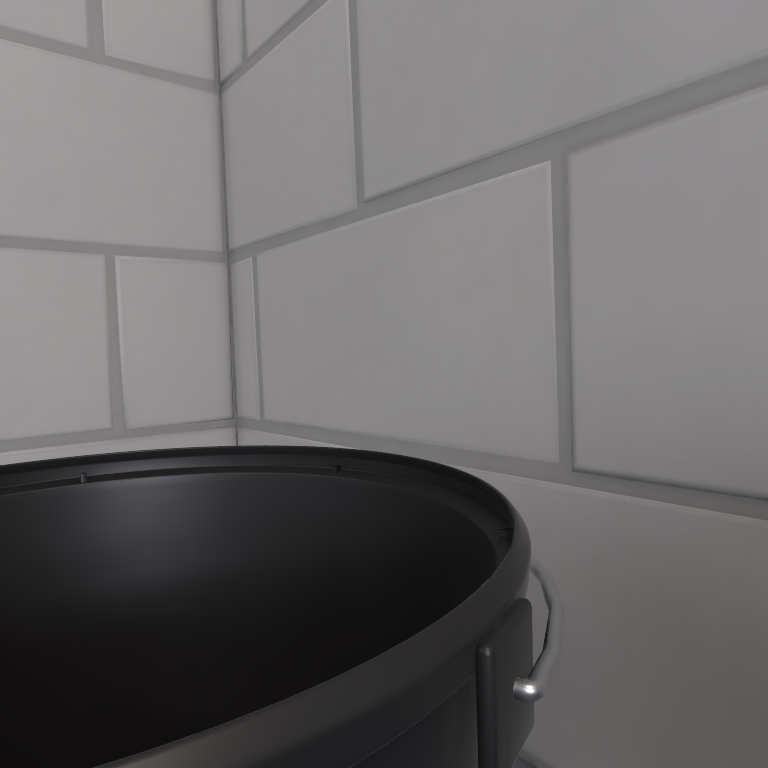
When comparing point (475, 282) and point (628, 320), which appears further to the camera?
point (475, 282)

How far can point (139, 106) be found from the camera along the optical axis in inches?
28.54

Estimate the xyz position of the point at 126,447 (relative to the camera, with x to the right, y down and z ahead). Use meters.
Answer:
(-0.317, 0.078, 0.722)

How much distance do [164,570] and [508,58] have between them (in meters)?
0.406

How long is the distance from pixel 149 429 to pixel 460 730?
0.691 m

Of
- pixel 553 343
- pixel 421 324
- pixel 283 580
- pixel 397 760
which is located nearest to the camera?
pixel 397 760

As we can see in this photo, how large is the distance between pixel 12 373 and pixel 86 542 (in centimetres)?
43.5

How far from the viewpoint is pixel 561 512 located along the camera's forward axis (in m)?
0.408

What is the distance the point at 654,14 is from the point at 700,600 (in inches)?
13.35

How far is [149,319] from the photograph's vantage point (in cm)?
73.6

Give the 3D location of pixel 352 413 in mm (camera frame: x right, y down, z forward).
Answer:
(-32, 30, 595)

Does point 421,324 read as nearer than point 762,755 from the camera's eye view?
No

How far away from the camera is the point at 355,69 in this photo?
0.559 m

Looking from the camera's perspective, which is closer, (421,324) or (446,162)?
(446,162)

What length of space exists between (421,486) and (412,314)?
0.270m

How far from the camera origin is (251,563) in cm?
32.0

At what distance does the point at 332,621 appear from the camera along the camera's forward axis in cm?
30.0

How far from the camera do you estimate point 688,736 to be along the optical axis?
1.142ft

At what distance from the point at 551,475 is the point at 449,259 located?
189mm

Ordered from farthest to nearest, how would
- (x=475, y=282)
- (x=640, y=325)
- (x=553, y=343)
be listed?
(x=475, y=282) > (x=553, y=343) > (x=640, y=325)

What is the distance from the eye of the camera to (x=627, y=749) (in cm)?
37.9

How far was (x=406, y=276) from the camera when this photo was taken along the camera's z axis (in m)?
0.519

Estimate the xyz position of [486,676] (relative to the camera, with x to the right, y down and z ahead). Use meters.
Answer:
(0.019, 0.055, 0.110)
